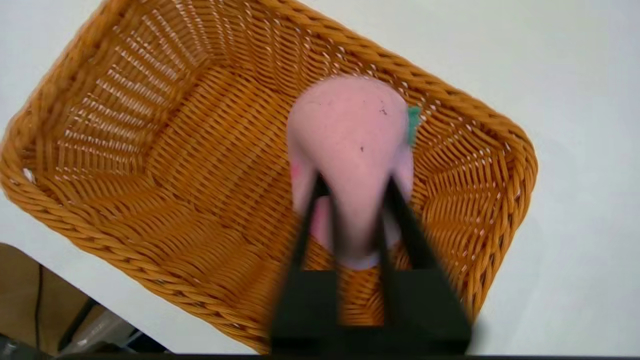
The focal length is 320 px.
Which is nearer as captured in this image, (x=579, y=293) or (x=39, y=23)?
(x=579, y=293)

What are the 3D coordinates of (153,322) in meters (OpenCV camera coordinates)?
(-0.148, 0.125, 0.282)

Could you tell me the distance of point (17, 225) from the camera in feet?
0.974

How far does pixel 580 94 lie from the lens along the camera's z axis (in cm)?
32.5

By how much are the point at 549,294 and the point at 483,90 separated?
0.659 feet

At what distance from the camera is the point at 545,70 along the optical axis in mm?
330

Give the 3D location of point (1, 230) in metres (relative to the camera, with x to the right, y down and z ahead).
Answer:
(-0.293, 0.046, 0.296)

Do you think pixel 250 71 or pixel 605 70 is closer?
pixel 250 71

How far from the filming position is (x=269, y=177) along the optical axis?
28.2 cm

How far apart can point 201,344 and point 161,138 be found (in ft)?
0.602

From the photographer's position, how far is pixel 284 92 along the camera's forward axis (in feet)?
0.952

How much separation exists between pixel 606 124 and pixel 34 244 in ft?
1.837

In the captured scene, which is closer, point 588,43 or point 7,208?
point 7,208

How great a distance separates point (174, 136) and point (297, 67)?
127mm

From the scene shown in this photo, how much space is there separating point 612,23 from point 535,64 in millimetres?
98

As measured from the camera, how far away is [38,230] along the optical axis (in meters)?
0.296

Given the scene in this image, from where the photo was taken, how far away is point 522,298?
288 mm

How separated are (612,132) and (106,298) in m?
0.505

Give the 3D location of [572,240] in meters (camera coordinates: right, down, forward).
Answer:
(0.234, 0.056, 0.298)

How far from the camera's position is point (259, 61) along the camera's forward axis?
0.904ft

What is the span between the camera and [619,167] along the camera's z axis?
0.312 m
